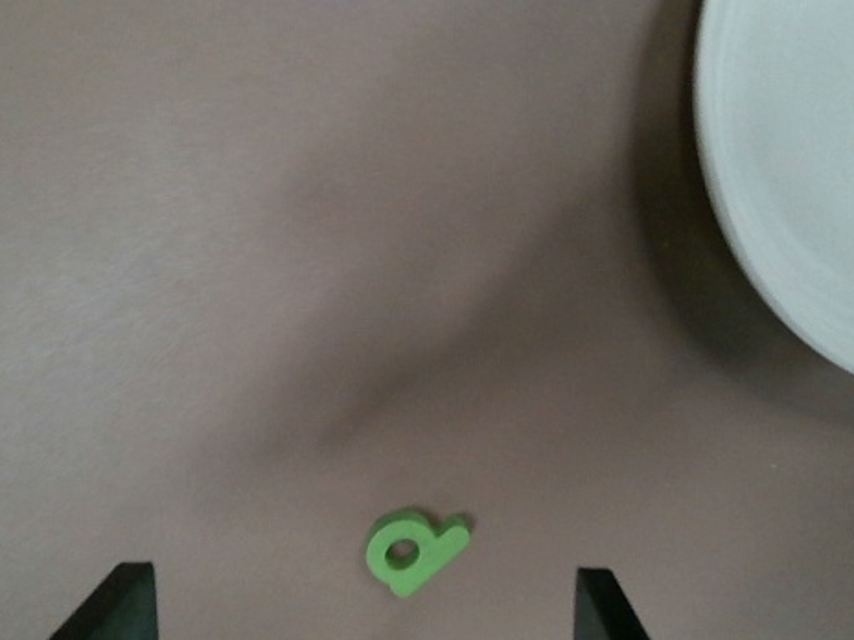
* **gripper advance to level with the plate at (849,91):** 7.3 centimeters
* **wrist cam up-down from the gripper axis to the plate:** 12.6 centimeters up
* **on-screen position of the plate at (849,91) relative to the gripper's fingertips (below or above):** above
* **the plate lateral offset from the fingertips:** 14.8 centimeters to the right
